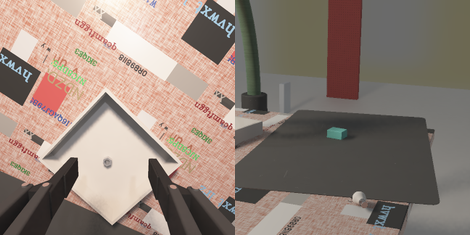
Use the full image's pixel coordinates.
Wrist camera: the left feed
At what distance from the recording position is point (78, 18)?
0.251 m

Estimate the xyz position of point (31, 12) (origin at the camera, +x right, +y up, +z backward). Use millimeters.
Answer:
(-155, 189, -253)

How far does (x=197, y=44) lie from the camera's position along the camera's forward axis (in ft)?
0.823

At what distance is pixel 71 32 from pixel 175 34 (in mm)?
188

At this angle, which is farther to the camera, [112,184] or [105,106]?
[112,184]

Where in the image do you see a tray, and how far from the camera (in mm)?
[116,143], 280 mm

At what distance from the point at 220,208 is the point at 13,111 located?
47.0 cm

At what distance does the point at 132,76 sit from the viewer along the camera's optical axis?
0.862ft

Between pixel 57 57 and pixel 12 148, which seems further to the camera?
pixel 12 148

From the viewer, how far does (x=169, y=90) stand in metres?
0.264

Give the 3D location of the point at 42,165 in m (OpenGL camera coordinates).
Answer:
(-0.158, -0.101, -0.295)

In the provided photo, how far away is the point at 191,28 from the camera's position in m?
0.247

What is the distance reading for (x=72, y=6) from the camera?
249 mm

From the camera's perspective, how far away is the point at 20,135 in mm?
287

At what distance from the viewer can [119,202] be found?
298 millimetres

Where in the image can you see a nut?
(106,163)

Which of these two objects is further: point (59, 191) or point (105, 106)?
point (105, 106)

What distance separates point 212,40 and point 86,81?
0.239 m

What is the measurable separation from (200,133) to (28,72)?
0.351m
